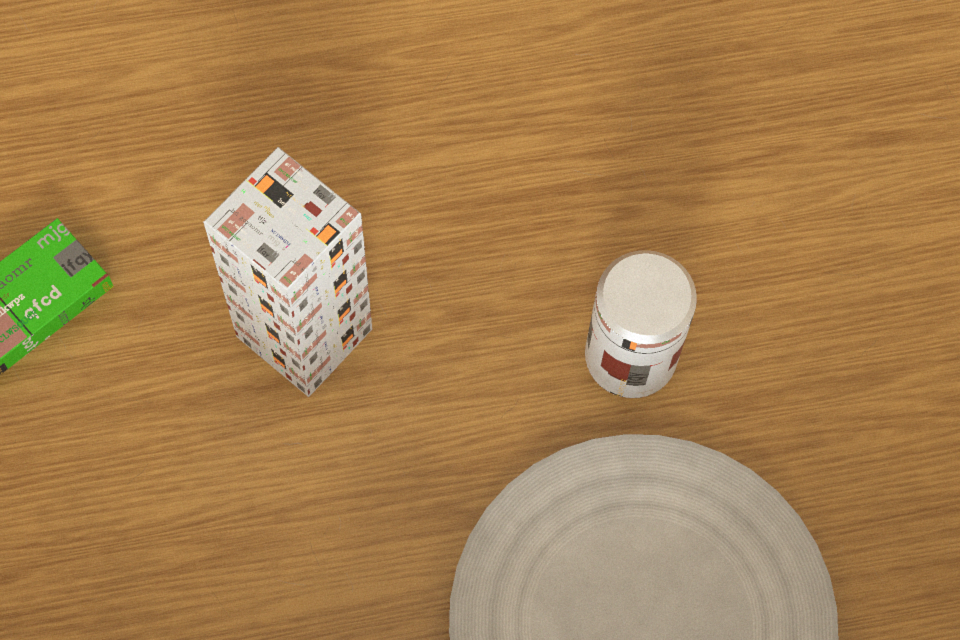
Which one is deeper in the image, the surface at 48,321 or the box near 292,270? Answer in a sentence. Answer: Depth comparison of the box near 292,270 and the surface at 48,321: the farther is the surface at 48,321.
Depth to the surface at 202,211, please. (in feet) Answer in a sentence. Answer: The depth of the surface at 202,211 is 4.7 feet.
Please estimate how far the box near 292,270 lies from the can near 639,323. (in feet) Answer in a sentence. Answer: The distance from the box near 292,270 to the can near 639,323 is 0.8 feet.
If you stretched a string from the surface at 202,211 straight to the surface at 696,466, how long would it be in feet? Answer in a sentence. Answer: The segment joining the surface at 202,211 and the surface at 696,466 has a length of 1.3 feet.
